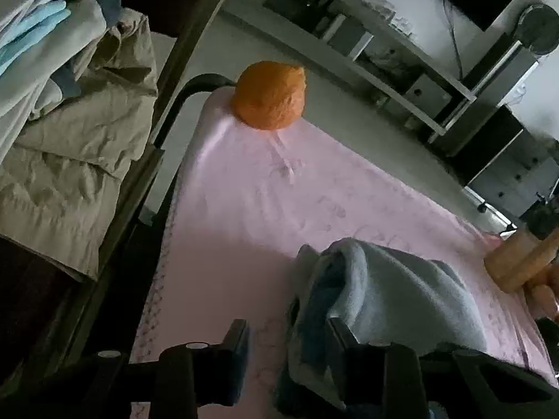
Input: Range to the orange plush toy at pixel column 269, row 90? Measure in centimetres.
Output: 48.2 centimetres
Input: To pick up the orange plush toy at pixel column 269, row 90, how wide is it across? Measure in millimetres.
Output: 89 millimetres
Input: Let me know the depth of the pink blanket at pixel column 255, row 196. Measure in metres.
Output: 0.430 metres
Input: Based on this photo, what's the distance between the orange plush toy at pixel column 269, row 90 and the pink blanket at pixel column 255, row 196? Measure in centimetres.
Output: 14.7 centimetres
